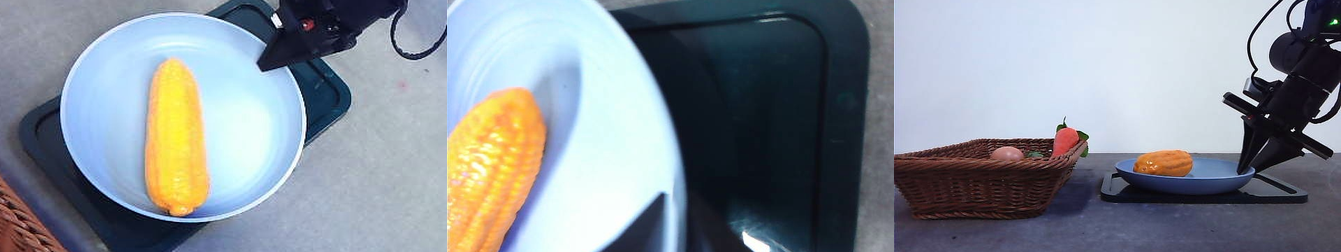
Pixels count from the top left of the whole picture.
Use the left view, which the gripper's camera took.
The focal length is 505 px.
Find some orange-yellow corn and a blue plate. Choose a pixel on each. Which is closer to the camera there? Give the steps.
Orange-yellow corn: pixel (175, 136), depth ≈ 39.6 cm
Blue plate: pixel (109, 84), depth ≈ 44.1 cm
Compare the depths: 39.6 < 44.1
Closer: orange-yellow corn
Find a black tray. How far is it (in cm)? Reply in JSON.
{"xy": [327, 95], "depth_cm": 50.5}
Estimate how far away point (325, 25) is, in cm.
42.7
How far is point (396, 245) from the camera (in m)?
0.46
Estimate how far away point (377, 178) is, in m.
0.48
